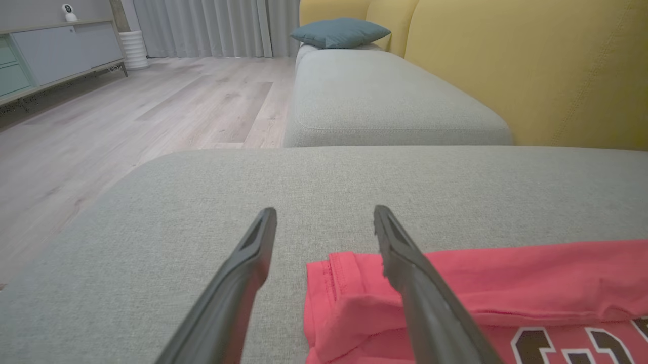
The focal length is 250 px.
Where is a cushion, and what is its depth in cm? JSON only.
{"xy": [345, 32], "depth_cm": 143.2}
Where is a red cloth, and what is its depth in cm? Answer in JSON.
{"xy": [565, 289], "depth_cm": 16.3}
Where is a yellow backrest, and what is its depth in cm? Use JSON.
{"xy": [545, 57], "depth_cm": 53.8}
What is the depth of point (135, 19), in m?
2.927
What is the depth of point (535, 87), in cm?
56.8
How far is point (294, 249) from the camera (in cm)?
21.9
